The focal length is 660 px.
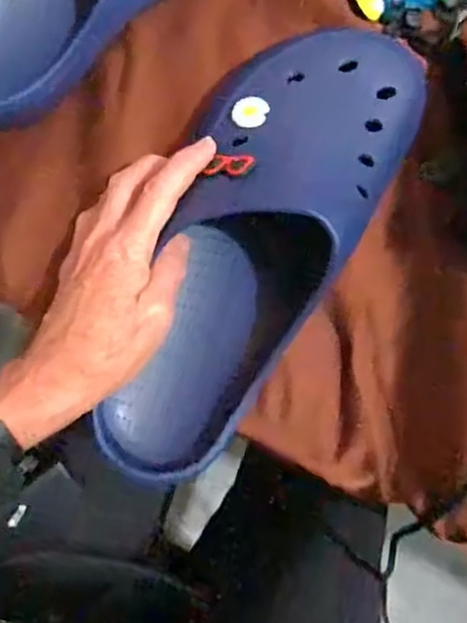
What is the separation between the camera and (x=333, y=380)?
0.42 m

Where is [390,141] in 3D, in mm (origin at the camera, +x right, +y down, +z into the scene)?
(88, -98, 370)

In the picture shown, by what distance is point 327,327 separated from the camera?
0.42 m

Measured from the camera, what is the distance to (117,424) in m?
0.38

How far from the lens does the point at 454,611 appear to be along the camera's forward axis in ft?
3.46

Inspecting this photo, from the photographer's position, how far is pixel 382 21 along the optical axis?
0.43 metres

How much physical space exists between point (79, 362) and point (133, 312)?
37mm

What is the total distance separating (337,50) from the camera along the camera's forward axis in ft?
1.25

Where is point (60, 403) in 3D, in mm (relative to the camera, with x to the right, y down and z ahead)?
(-88, 44, 337)

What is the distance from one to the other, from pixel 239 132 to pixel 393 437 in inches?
7.92

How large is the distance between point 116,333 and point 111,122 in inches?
6.17

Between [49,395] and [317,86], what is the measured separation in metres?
0.23

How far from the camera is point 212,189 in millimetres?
354

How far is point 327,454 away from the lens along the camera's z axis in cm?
41.9

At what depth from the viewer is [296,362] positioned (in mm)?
417

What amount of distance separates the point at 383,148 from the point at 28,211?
0.23 metres

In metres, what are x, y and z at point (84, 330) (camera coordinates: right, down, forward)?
(-0.076, 0.008, 0.336)
